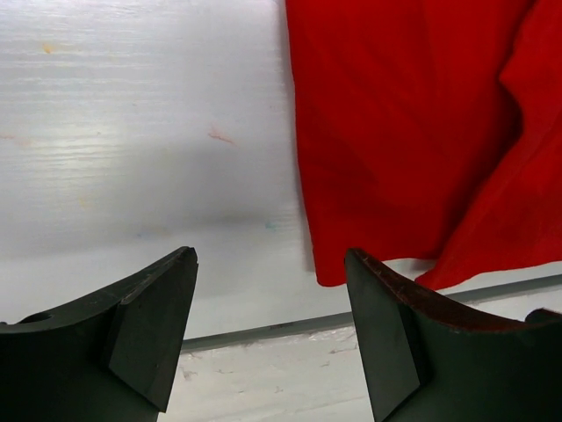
Farther one, point [548, 301] or point [494, 255]?
Point [548, 301] is deeper.
what is distance of point [306, 24] to the camera
Use inches. No need to be exact.
About 5 in from the camera.
Please tell me the depth of point [131, 261] as seen from the camera. Use inches. No need to be exact.
It's about 7 in away.
Straight-line distance, point [131, 261] to point [90, 92] (inches)? No need to be exact.
3 in or so.
I want to know how far point [534, 154] is from the camera. Use inches. No need to be exact.
I'd say 8 in.
Depth estimate for point [155, 24], please. Use inches. No need to be exact.
I'd say 5 in.
What's the distance to point [90, 92] from the camera position (inches)? No need to be exact.
5 in.
